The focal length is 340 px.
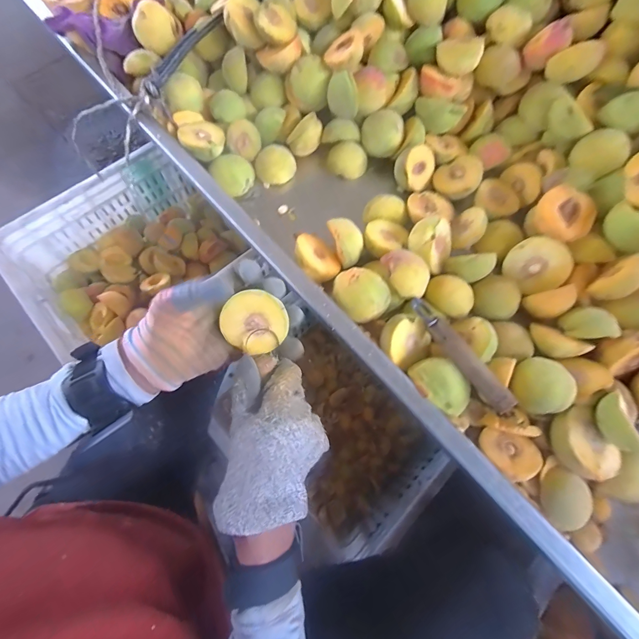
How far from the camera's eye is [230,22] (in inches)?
17.27

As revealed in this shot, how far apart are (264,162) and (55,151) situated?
978 millimetres

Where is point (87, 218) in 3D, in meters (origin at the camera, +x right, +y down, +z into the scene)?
(-0.469, -0.205, 0.690)

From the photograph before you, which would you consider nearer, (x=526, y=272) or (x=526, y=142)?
(x=526, y=272)

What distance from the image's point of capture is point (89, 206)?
2.219 ft

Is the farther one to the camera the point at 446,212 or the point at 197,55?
the point at 197,55

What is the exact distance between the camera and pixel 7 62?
1.276 meters

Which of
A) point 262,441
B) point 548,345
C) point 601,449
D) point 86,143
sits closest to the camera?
point 262,441

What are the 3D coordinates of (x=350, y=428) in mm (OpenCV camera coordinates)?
(59, 206, 642)

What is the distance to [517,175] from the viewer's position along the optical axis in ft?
1.485

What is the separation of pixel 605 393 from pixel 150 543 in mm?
446

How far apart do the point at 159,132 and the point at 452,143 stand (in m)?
0.402

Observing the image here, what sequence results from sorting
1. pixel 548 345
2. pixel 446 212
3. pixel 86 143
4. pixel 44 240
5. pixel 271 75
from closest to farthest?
pixel 548 345 → pixel 446 212 → pixel 271 75 → pixel 44 240 → pixel 86 143

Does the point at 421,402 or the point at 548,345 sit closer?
the point at 421,402

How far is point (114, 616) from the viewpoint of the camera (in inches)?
8.50

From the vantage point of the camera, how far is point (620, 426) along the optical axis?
1.045 feet

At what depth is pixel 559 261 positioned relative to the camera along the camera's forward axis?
38.6cm

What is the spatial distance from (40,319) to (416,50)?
29.71 inches

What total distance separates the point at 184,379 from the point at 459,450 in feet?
0.831

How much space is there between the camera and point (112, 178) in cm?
67.1

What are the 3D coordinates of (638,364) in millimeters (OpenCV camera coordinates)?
(340, 48, 363)

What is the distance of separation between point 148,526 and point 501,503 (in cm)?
32.3

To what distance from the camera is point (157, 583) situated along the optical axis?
0.263 metres
